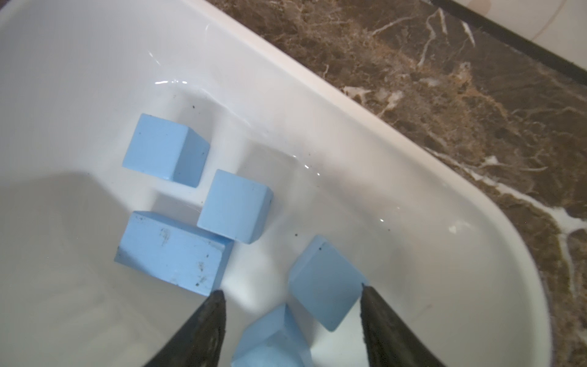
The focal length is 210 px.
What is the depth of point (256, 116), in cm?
13.4
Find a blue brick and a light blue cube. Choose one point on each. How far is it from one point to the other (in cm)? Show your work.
Blue brick: at (272, 344), depth ≈ 9.9 cm
Light blue cube: at (168, 150), depth ≈ 11.3 cm
Offset in the image plane ≈ 10.7 cm
Depth offset = 11.3 - 9.9 = 1.4 cm
Straight-line distance = sqrt(offset in the image plane^2 + depth offset^2) = sqrt(10.7^2 + 1.4^2) = 10.8 cm
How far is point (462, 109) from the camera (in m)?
0.149
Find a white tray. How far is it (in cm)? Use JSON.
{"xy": [101, 61], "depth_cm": 12.9}
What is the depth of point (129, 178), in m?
0.141
